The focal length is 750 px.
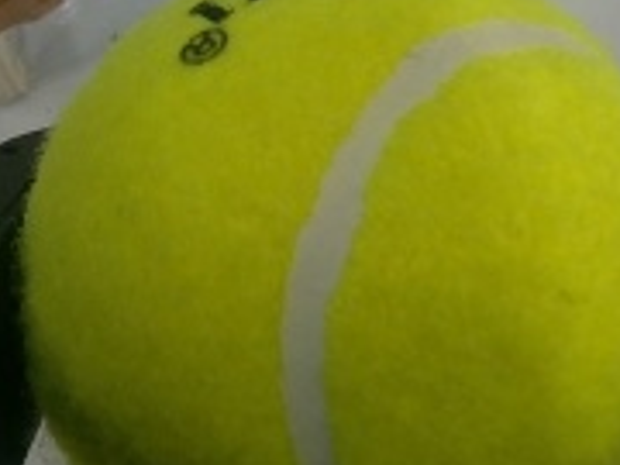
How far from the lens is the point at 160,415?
2.41 inches

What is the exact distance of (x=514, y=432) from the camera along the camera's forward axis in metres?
0.059

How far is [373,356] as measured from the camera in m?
0.058

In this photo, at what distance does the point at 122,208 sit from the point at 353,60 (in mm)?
23

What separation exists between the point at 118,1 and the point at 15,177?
111 mm

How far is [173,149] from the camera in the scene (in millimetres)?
61

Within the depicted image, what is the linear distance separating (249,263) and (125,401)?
0.054 ft

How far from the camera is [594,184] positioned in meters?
0.062

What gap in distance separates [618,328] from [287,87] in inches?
1.30

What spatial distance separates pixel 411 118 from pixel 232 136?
0.014m

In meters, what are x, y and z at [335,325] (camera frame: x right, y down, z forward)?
(0.002, 0.007, 0.058)

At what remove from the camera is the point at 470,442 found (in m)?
0.059

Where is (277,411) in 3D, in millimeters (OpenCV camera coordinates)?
(-3, 14, 59)

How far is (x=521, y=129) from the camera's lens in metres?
0.060

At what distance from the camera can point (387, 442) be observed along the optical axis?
5.9cm

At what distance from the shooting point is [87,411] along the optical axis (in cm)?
6.5

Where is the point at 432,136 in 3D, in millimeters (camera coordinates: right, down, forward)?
(10, -8, 59)
